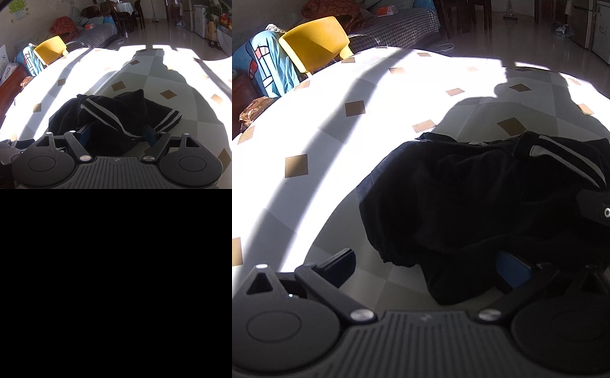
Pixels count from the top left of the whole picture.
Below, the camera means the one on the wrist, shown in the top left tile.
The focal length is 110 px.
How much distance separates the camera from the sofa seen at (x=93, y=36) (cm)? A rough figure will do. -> about 118 cm
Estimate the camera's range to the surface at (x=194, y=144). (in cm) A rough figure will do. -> about 7 cm
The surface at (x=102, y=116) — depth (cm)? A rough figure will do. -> about 15 cm
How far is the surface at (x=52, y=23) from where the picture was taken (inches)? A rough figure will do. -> about 43 in
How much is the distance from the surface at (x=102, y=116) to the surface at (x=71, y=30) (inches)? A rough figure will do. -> about 50 in
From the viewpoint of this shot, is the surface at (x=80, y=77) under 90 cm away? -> yes
